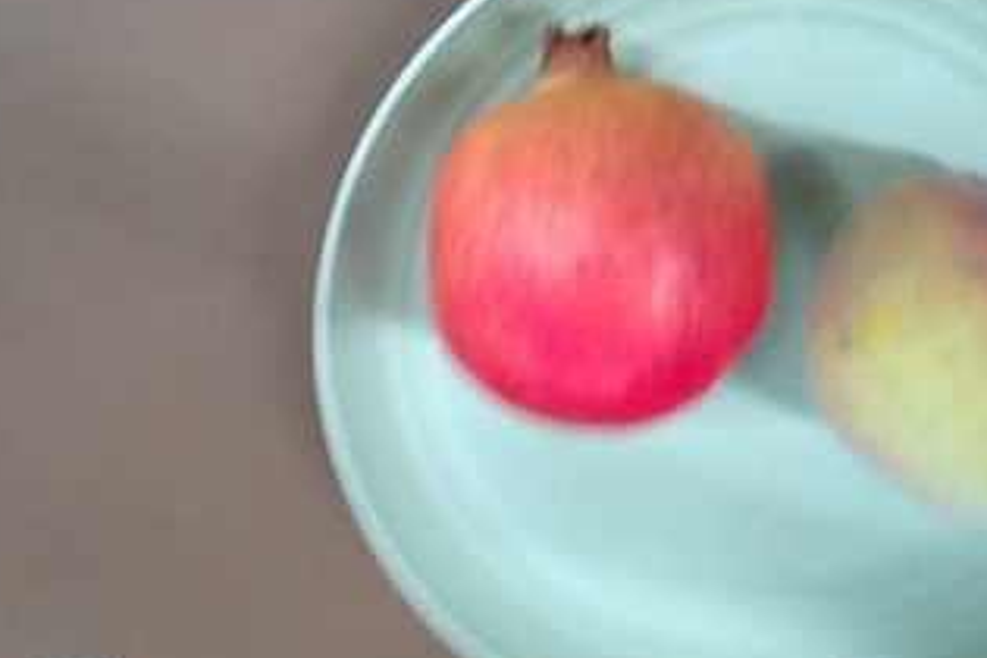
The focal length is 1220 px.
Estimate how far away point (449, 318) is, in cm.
25.9
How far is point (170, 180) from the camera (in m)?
0.312
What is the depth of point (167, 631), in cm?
35.0
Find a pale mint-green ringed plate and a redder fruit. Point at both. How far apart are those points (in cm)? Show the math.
Pale mint-green ringed plate: at (665, 584), depth ~ 32.6 cm
Redder fruit: at (603, 214), depth ~ 24.0 cm
Gap across the image ~ 9.8 cm
Depth gap = 32.6 - 24.0 = 8.6 cm
Total distance = sqrt(gap across the image**2 + depth gap**2) = sqrt(9.8**2 + 8.6**2) = 13.0 cm
